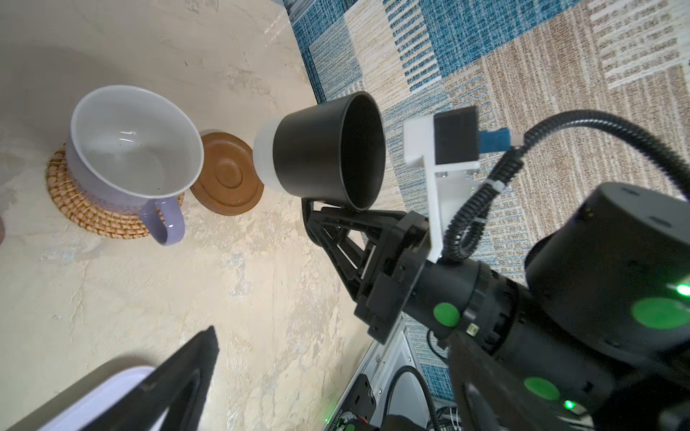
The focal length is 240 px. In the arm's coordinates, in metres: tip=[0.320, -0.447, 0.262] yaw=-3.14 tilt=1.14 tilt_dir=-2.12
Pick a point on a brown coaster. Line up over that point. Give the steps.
Brown coaster: at (228, 186)
Going straight down, the gripper lands at: (145, 334)
Offset right in the image ≈ 0.049 m
Offset up in the image ≈ 0.171 m
Image right, in the arm's axes = (cos(yaw), sin(yaw)) = (cos(-3.14), sin(-3.14)) = (-1.000, -0.002)
Image up, in the arm's axes = (-sin(yaw), cos(yaw)) = (0.002, -1.000)
Move = offset right × image right + offset up × image up = 0.049 × (-1.000, -0.002) + 0.171 × (0.002, -1.000) = (-0.049, -0.171) m
New position = tip + move = (0.320, -0.447) + (-0.049, -0.171) = (0.271, -0.618) m
Length of the move = √((-0.049)² + (-0.171)²) = 0.178 m
Already lined up (within 0.02 m)? 0.178 ≥ 0.02, so no
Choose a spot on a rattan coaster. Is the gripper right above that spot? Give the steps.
Rattan coaster: at (113, 225)
Going straight down, the gripper lands at: (145, 334)
Offset right in the image ≈ -0.052 m
Offset up in the image ≈ 0.091 m
Image right, in the arm's axes = (cos(yaw), sin(yaw)) = (cos(-3.14), sin(-3.14)) = (-1.000, -0.002)
Image up, in the arm's axes = (-sin(yaw), cos(yaw)) = (0.002, -1.000)
Move = offset right × image right + offset up × image up = -0.052 × (-1.000, -0.002) + 0.091 × (0.002, -1.000) = (0.052, -0.091) m
New position = tip + move = (0.320, -0.447) + (0.052, -0.091) = (0.372, -0.538) m
Length of the move = √(0.052² + (-0.091)²) = 0.105 m
Lined up (within 0.02 m)? 0.105 ≥ 0.02, so no
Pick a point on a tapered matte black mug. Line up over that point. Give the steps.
Tapered matte black mug: at (320, 148)
Going straight down, the gripper lands at: (145, 334)
Offset right in the image ≈ 0.025 m
Offset up in the image ≈ 0.117 m
Image right, in the arm's axes = (cos(yaw), sin(yaw)) = (cos(-3.14), sin(-3.14)) = (-1.000, -0.002)
Image up, in the arm's axes = (-sin(yaw), cos(yaw)) = (0.002, -1.000)
Move = offset right × image right + offset up × image up = 0.025 × (-1.000, -0.002) + 0.117 × (0.002, -1.000) = (-0.025, -0.117) m
New position = tip + move = (0.320, -0.447) + (-0.025, -0.117) = (0.295, -0.564) m
Length of the move = √((-0.025)² + (-0.117)²) = 0.120 m
Already lined up (within 0.02 m)? 0.120 ≥ 0.02, so no
